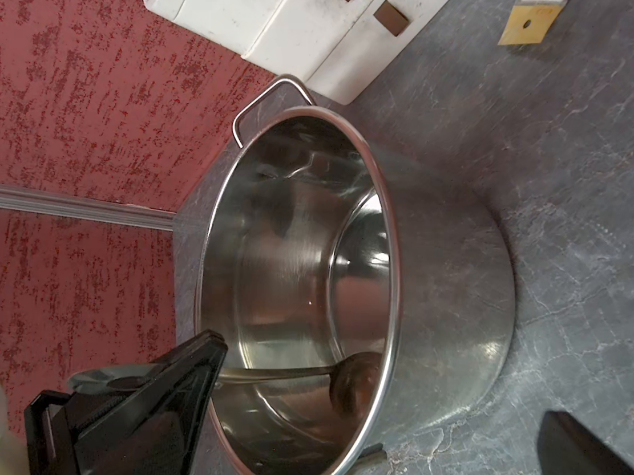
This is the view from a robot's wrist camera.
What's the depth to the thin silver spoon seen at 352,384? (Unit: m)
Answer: 0.413
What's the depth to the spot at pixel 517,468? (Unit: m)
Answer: 0.299
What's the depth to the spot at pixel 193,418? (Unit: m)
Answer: 0.240
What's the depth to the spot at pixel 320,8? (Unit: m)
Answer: 0.383
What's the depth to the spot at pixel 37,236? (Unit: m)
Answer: 0.869
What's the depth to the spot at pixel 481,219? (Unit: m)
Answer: 0.298
